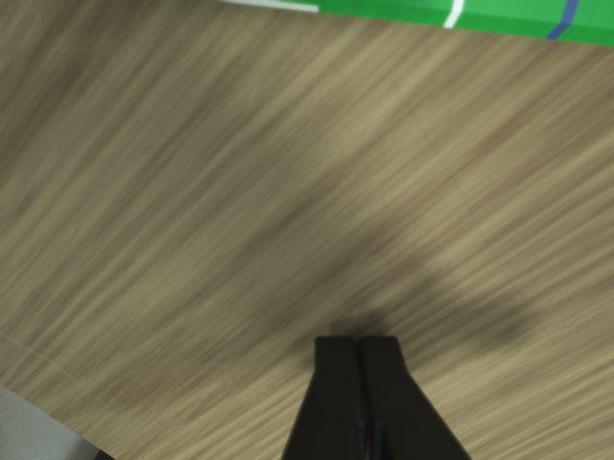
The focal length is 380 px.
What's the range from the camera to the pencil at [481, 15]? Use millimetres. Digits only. 64
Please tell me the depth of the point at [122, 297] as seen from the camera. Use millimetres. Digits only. 100
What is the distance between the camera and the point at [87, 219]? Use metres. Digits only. 0.092
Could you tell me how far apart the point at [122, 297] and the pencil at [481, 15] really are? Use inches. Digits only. 4.0
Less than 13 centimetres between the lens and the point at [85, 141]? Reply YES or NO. YES
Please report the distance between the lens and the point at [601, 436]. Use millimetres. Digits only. 109
